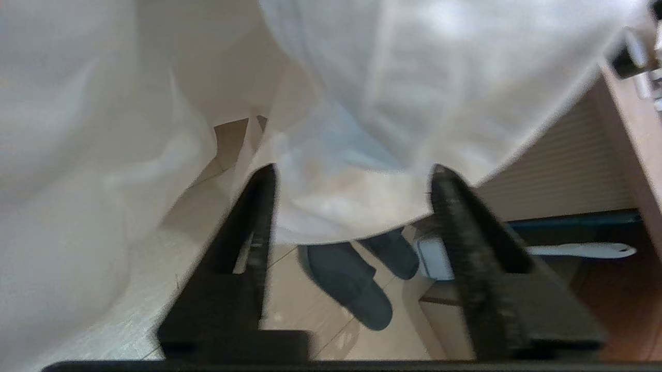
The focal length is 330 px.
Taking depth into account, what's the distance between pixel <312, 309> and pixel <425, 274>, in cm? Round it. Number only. 36
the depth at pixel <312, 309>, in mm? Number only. 709
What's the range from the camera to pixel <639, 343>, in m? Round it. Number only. 0.47
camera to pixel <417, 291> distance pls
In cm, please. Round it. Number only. 89
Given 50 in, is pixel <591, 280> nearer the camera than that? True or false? True.
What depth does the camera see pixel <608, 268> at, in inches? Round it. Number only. 24
